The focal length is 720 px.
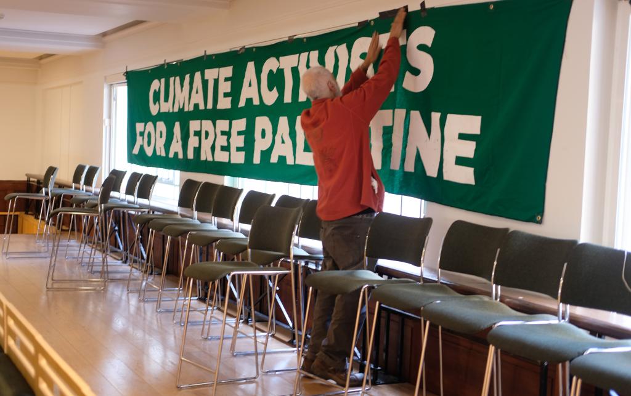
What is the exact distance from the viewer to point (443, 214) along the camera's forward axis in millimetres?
4293

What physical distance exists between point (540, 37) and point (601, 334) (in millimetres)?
1473

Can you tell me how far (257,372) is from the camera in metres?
4.23

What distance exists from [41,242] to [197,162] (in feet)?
10.8

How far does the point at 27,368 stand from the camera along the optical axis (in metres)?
2.58

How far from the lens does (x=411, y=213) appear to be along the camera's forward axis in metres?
4.82

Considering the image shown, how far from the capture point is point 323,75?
4.21 metres

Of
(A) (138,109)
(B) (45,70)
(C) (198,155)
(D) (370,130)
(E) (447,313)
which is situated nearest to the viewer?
(E) (447,313)

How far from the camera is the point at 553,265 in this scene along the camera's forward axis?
3.21m

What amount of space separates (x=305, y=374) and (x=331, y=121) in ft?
4.81

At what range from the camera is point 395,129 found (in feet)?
14.9

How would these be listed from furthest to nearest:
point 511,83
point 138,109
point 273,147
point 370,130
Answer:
point 138,109 → point 273,147 → point 370,130 → point 511,83

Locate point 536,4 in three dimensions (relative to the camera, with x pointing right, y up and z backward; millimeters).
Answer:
(1103, 969, -3588)

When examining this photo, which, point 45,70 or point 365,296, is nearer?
point 365,296

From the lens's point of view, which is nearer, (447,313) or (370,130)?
(447,313)

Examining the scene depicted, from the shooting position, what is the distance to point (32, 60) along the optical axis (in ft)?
42.6

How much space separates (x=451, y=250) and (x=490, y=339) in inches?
43.2

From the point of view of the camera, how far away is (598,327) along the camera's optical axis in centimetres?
305

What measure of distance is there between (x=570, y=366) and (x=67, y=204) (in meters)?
9.61

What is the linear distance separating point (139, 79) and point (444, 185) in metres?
5.51

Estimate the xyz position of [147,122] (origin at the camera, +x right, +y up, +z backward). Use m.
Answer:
(-1.99, 0.89, -8.51)

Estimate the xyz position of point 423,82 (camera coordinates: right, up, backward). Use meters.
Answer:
(0.65, 0.70, -4.31)
